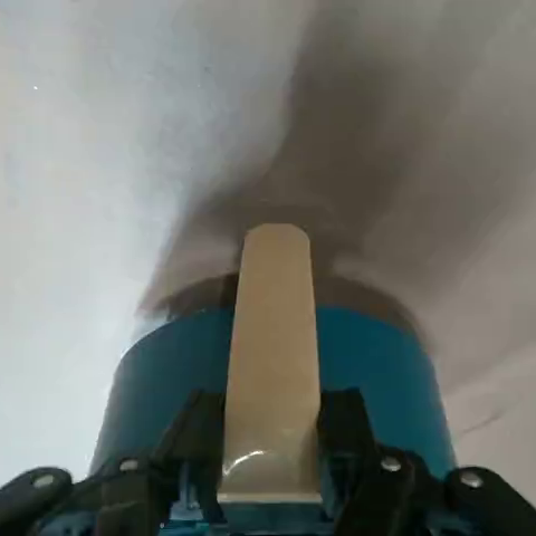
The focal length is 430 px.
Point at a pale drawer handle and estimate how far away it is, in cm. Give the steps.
Pixel: (274, 357)
Opposite edges: (229, 361), (318, 362)
Size in pixels = √((318 − 229)² + (362 − 361)²) = 89 px
Actual size ≈ 2.8 cm
Depth = focal length × actual size / size in pixels = 430 × 2.8 / 89 = 13.5 cm
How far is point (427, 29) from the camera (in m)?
0.164
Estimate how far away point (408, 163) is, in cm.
20.5
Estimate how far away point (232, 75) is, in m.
0.175
